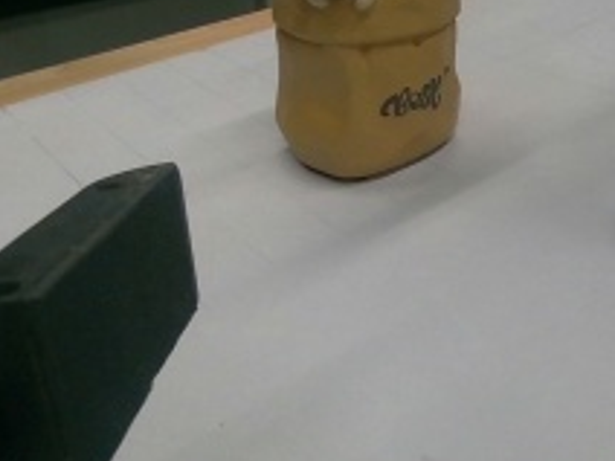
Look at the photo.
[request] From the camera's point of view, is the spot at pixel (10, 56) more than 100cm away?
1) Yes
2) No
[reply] 1)
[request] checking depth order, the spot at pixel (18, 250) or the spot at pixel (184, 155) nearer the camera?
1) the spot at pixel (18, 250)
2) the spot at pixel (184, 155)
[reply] 1)
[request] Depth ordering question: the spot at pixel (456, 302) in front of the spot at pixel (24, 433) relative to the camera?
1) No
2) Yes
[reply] 1)
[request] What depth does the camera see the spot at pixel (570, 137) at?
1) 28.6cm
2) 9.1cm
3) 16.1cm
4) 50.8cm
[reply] 1)
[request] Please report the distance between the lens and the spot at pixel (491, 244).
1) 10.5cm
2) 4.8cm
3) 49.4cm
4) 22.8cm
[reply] 4)
